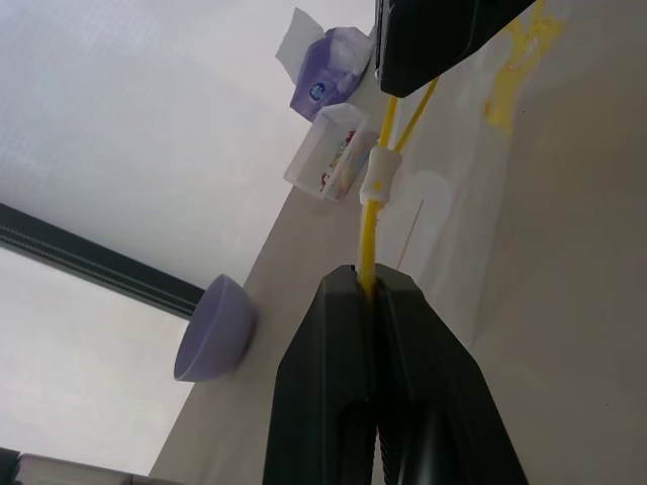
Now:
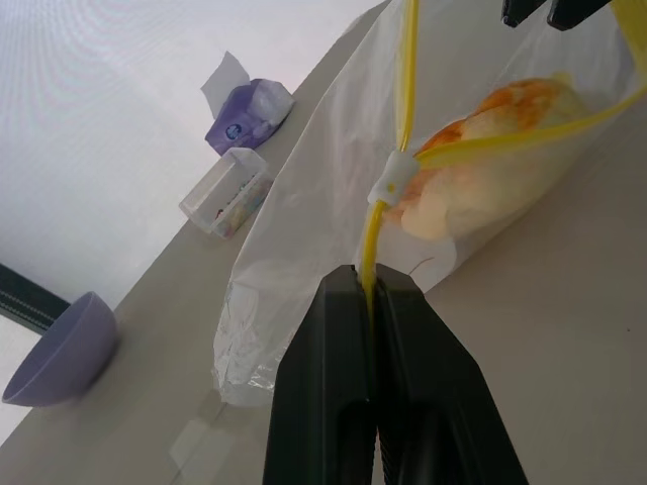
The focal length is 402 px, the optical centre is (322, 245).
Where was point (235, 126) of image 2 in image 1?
[318, 86]
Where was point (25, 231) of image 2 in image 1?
[155, 231]
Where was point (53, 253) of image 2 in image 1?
[180, 245]
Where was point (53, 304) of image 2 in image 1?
[191, 292]
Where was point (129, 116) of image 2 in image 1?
[216, 103]
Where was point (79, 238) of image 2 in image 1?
[198, 229]
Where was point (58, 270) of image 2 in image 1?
[187, 260]
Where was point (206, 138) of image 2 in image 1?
[291, 105]
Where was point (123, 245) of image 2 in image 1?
[237, 227]
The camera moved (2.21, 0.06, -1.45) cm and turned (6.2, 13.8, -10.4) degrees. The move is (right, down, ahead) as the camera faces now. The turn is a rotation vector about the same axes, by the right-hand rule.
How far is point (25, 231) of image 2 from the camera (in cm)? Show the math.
Match in image 1: (155, 231)
Lens distortion: small
With the camera's turn undone = (155, 231) rotated by (-6.2, -13.8, 10.4) degrees = (29, 232)
Shift in x = 29 - 25 = 4 px, too small to triangulate
Estimated depth ≈ 73.3 cm
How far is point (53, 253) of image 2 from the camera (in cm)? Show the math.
Match in image 1: (180, 245)
Lens distortion: small
With the camera's turn undone = (180, 245) rotated by (-6.2, -13.8, 10.4) degrees = (57, 253)
Shift in x = 57 - 53 = 4 px, too small to triangulate
Estimated depth ≈ 75.8 cm
